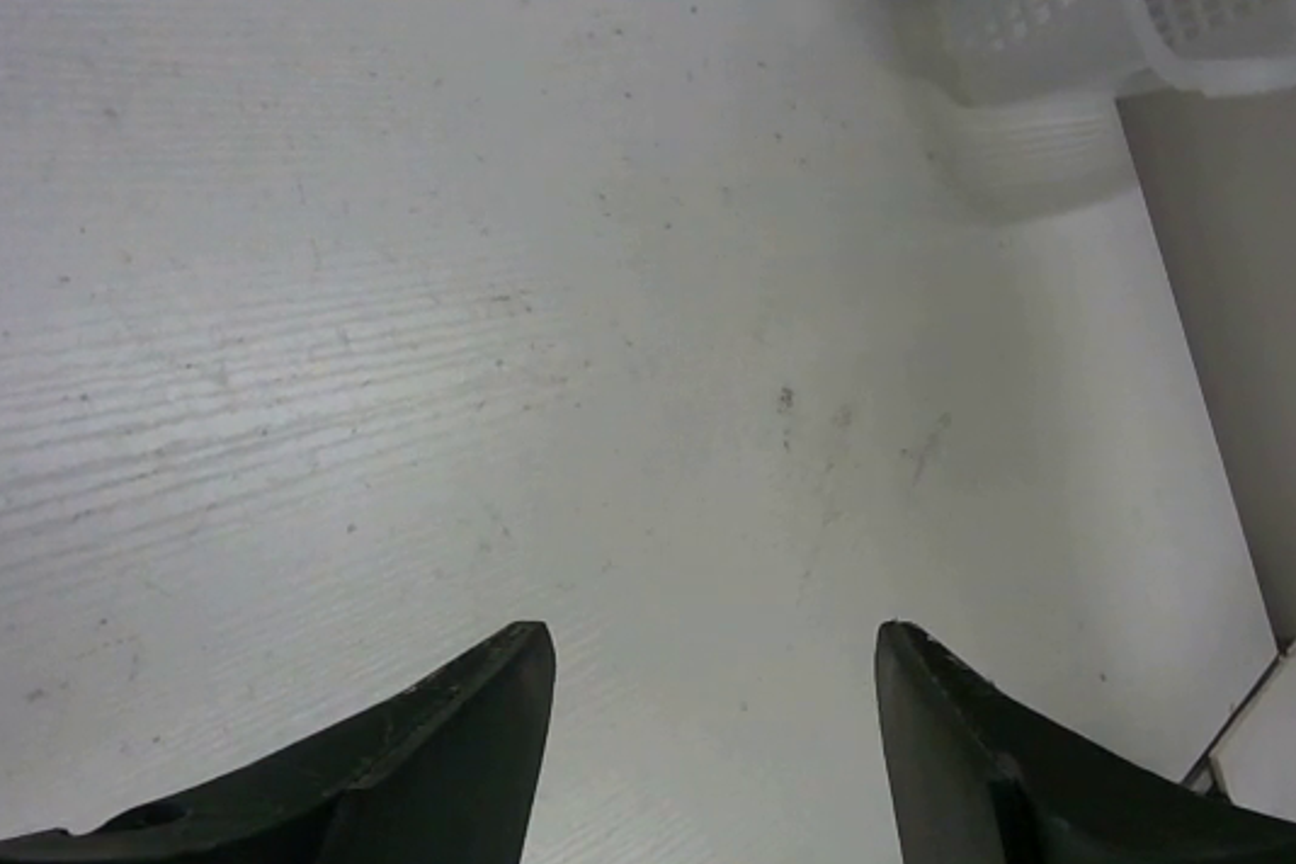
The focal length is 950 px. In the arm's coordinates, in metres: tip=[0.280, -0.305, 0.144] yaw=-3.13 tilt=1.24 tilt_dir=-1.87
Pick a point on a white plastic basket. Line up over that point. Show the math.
White plastic basket: pixel (1039, 18)
Where the gripper would land: (388, 697)
Gap right in the image ~ 0.238 m
Gap up in the image ~ 0.307 m
Image right, in the arm's axes = (cos(yaw), sin(yaw)) = (cos(-3.13), sin(-3.13)) = (-1.000, -0.012)
Image up, in the arm's axes = (-sin(yaw), cos(yaw)) = (0.012, -1.000)
Move = gap right * image right + gap up * image up = 0.238 * (-1.000, -0.012) + 0.307 * (0.012, -1.000) = (-0.234, -0.310) m
Goal = tip + move = (0.280, -0.305) + (-0.234, -0.310) = (0.046, -0.615) m
Distance to move = sqrt((-0.234)**2 + (-0.310)**2) = 0.388 m
Lined up already (within 0.02 m)? 0.388 >= 0.02, so no
